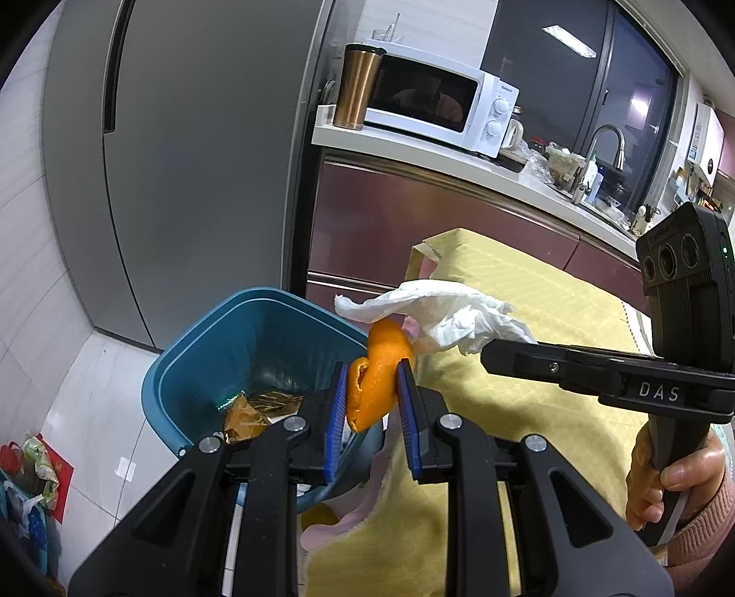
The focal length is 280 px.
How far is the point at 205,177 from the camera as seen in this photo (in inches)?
18.24

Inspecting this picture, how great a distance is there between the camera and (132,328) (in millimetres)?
741

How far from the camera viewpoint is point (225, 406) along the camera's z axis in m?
0.317

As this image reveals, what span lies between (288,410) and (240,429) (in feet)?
0.326

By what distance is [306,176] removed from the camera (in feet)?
1.939

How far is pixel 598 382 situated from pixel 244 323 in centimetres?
33.1

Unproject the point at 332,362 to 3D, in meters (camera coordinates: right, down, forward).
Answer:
(-0.043, 0.075, 0.317)

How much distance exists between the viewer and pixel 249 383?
365mm

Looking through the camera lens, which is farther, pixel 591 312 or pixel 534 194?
pixel 534 194

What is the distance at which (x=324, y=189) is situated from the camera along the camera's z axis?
0.591 metres

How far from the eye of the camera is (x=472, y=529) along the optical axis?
4.1 cm

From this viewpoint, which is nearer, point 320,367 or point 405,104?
point 320,367

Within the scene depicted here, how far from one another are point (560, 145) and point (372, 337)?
153.9 cm

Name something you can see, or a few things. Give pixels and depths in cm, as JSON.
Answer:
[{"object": "orange peel", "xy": [378, 381], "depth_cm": 12.3}, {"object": "yellow tablecloth", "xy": [528, 413], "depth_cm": 18.5}, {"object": "blue trash bin", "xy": [257, 340], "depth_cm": 33.6}, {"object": "tissue", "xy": [441, 312], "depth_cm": 14.3}]

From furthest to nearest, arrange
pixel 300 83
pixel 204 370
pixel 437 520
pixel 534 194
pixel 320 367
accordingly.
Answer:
pixel 534 194 → pixel 300 83 → pixel 320 367 → pixel 204 370 → pixel 437 520

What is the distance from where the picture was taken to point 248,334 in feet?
1.054

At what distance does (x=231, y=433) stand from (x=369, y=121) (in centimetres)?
75.7

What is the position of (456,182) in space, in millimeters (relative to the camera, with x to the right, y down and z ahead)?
(194, -258, 579)
